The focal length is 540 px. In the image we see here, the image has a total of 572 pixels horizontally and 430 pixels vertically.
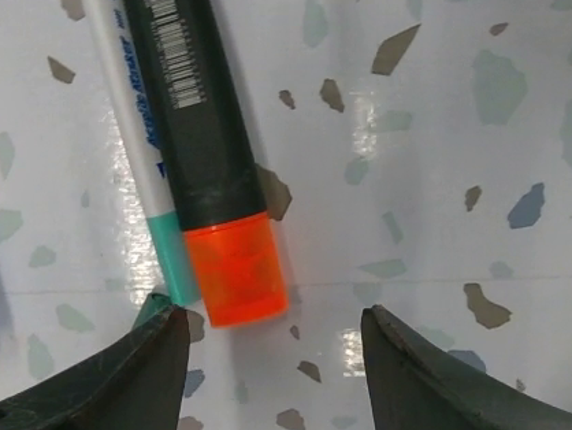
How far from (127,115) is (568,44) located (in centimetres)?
13.3

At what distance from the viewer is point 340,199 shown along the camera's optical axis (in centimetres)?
17.4

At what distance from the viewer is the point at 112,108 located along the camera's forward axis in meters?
0.166

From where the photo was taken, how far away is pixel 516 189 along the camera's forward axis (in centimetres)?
17.1

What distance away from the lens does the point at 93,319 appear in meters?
0.183

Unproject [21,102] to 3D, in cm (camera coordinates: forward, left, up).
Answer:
(17.2, 8.5, 3.6)

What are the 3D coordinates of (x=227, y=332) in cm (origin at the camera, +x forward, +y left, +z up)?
(18.3, 2.0, -4.0)

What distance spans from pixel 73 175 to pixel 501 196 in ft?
0.452

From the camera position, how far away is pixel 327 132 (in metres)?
0.171

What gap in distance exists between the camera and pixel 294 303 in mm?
180

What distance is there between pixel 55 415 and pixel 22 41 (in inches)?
5.35

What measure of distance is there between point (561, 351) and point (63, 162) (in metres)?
0.177

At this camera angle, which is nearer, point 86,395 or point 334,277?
point 86,395

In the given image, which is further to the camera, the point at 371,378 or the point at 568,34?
the point at 568,34

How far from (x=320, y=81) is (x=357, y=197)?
3.8 centimetres

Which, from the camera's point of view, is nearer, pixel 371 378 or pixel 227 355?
pixel 371 378

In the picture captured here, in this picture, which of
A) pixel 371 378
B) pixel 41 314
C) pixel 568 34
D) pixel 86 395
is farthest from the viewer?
pixel 41 314

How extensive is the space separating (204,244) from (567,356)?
12.7 cm

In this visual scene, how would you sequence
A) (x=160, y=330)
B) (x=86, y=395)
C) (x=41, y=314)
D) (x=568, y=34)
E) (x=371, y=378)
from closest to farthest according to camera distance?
(x=86, y=395)
(x=160, y=330)
(x=371, y=378)
(x=568, y=34)
(x=41, y=314)

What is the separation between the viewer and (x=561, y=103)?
6.56 inches

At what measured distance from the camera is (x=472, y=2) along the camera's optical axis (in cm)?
16.3

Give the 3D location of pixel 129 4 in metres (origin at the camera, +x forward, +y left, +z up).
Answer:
(0.158, 0.045, 0.060)

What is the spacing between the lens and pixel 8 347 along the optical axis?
0.612 ft
